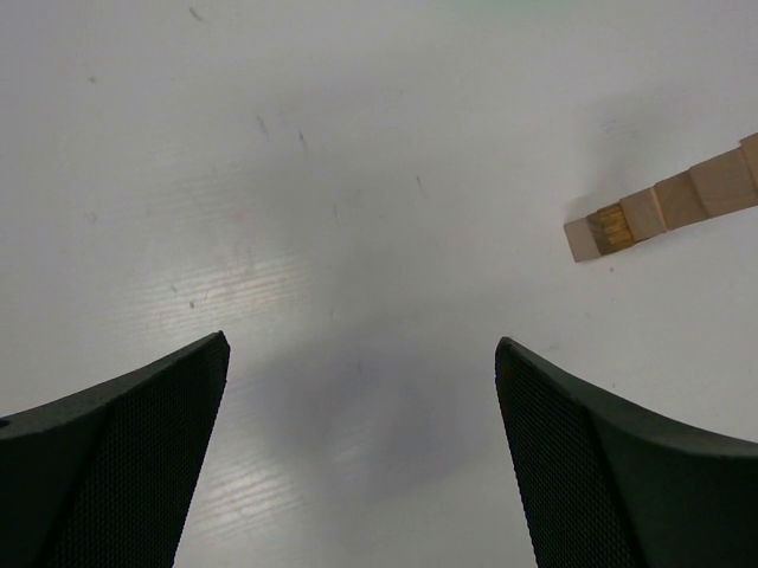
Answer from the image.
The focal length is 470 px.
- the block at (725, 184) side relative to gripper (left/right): right
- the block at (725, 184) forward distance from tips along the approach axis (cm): 10.9
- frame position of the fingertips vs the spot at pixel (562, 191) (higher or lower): lower
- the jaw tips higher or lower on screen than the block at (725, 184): lower
